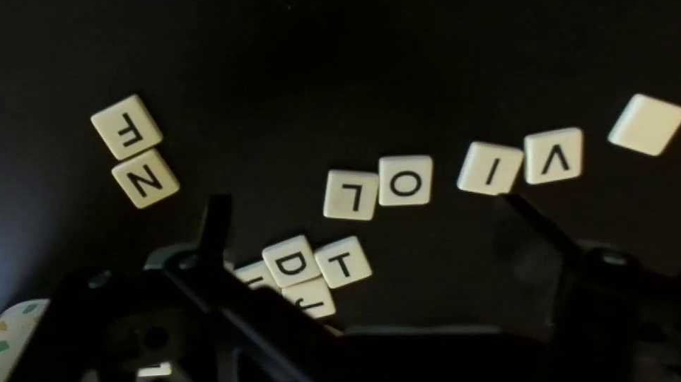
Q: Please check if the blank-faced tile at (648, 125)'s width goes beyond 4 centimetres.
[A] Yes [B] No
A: B
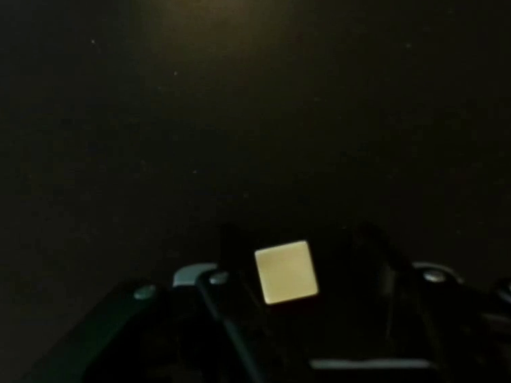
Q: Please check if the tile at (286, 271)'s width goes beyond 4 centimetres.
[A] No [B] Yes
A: A
